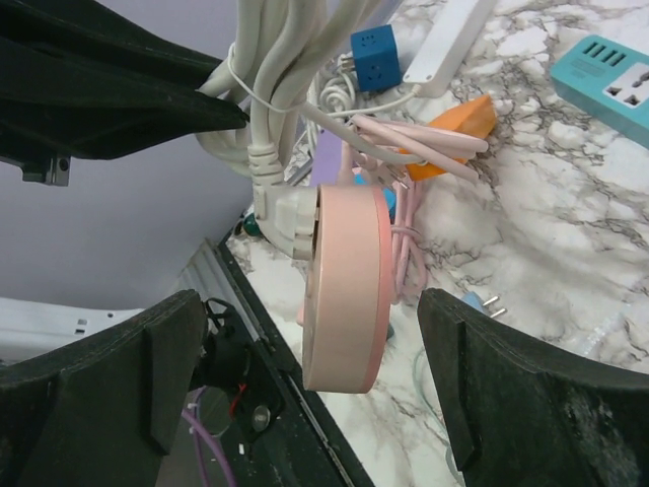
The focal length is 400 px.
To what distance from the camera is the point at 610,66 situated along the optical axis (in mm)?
341

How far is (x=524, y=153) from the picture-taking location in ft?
1.299

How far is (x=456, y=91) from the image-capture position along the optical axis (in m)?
0.487

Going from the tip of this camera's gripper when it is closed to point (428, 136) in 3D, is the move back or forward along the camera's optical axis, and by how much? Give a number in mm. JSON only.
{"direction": "forward", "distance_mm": 132}

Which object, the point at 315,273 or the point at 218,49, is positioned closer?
the point at 315,273

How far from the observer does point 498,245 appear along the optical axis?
377 millimetres

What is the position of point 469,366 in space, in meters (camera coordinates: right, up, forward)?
(0.037, -0.031, 0.102)

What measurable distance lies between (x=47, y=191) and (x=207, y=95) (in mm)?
553

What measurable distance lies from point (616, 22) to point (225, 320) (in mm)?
584

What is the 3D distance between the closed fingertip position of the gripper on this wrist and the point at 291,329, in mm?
378

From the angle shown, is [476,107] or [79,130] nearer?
[79,130]

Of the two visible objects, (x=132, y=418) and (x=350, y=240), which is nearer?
(x=132, y=418)

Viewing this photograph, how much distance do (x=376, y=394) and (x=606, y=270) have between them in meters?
0.232

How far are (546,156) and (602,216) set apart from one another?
0.083 m

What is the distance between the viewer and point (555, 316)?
1.057 ft

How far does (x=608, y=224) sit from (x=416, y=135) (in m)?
0.182

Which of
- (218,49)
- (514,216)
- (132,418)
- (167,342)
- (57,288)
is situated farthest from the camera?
(57,288)

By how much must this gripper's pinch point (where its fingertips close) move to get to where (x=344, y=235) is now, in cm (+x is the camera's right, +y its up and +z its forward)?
(1.3, 2.3, 0.4)

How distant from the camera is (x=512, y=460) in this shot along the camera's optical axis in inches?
3.12

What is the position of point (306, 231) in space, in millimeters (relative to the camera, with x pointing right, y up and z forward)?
(-9, 6, 173)

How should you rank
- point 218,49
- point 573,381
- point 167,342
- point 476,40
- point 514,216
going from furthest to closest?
point 218,49 > point 476,40 > point 514,216 > point 167,342 > point 573,381

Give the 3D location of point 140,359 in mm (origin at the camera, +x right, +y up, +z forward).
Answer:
(-46, -28, 98)

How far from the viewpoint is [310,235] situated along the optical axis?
173 mm

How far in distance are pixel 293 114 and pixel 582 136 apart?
1.062 feet

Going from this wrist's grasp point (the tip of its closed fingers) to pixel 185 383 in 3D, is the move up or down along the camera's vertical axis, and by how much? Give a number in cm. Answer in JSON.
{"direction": "down", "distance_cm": 2.5}

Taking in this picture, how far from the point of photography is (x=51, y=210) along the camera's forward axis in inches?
23.72

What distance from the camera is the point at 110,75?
0.151 m
